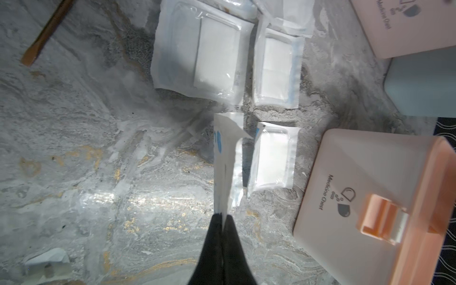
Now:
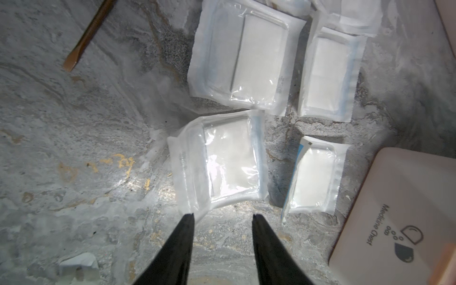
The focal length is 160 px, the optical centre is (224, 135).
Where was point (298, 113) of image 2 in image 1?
[254, 102]
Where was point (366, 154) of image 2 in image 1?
[315, 136]
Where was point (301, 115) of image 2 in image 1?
[255, 103]
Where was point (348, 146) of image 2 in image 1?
[299, 129]
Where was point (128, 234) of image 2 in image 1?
[100, 224]
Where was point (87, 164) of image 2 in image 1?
[53, 158]
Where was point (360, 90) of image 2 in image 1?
[305, 82]
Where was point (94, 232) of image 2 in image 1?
[63, 226]
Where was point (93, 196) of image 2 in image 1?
[60, 189]
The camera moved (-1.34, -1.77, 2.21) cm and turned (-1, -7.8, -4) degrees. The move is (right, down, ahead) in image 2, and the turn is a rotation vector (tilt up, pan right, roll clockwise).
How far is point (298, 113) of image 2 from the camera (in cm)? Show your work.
In image 1: (254, 102)
Lens distortion: small
Without the rotation = (254, 102) rotated by (1, 7.8, 4) degrees = (280, 101)
Shift in x = 280 - 298 = -18 px
Pixels from centre = 280 - 224 = 56 px
Depth = (focal length * move right - pixels from centre * move ahead) / shift = (160 * (-1.34) - 56 * 2.21) / (-18) = (-214.4 - 123.76) / (-18) = -338.16 / (-18) = 18.8 cm
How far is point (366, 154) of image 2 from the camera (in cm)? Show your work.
In image 1: (315, 136)
Lens distortion: small
Without the rotation = (315, 136) rotated by (1, 7.8, 4) degrees = (346, 141)
Shift in x = 346 - 366 = -20 px
Pixels from centre = 346 - 224 = 122 px
Depth = (focal length * move right - pixels from centre * move ahead) / shift = (160 * (-1.34) - 122 * 2.21) / (-20) = (-214.4 - 269.62) / (-20) = -484.02 / (-20) = 24.2 cm
